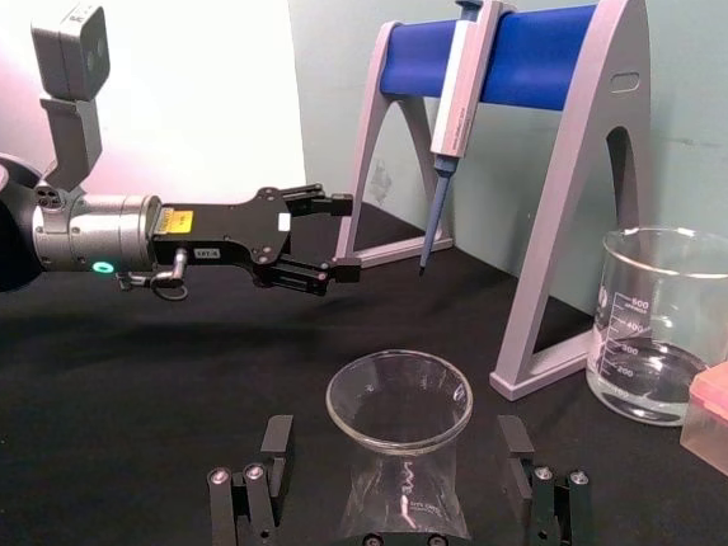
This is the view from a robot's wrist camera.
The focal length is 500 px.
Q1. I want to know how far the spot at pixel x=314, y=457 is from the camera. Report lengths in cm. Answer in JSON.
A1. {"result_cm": 33}

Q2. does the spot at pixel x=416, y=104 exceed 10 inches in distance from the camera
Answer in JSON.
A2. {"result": true}

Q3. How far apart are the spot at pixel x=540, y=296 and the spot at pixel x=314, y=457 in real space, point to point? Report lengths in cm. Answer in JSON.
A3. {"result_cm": 19}

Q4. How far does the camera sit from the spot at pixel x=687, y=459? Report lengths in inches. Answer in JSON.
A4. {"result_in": 12}

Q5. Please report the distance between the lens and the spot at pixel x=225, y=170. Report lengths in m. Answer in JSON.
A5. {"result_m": 1.06}

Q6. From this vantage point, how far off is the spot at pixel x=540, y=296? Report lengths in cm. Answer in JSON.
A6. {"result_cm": 35}

